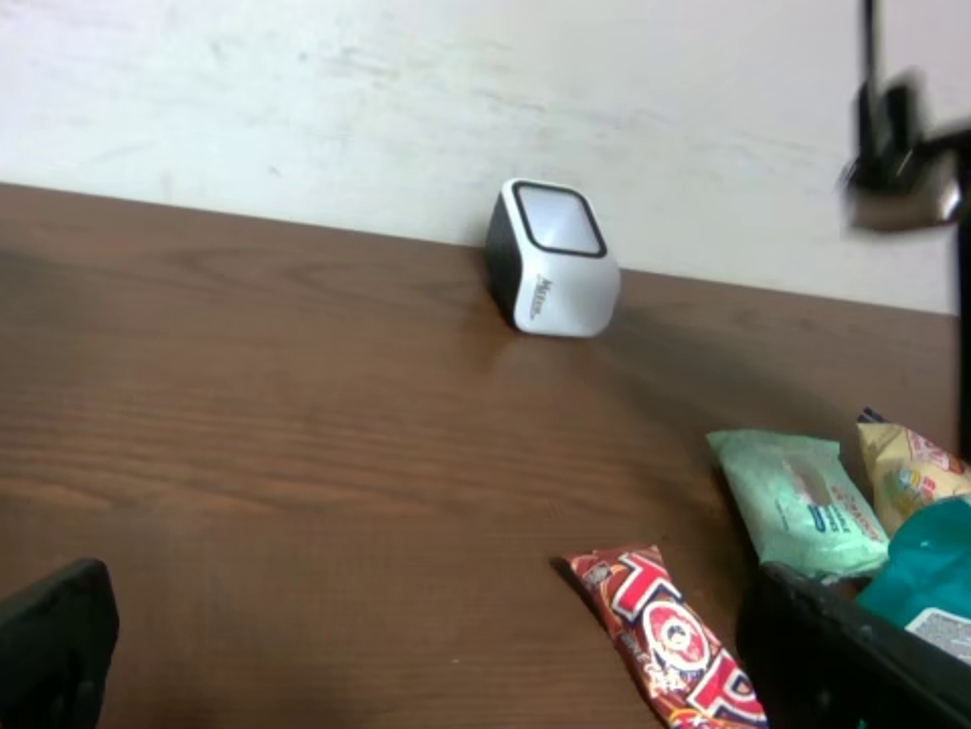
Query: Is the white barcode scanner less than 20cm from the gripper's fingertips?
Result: No
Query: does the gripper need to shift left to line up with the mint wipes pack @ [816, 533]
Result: No
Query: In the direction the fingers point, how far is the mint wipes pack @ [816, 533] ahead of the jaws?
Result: 19.6cm forward.
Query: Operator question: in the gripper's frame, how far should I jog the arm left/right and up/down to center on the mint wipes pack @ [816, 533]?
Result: 20.4cm right and 15.5cm down.
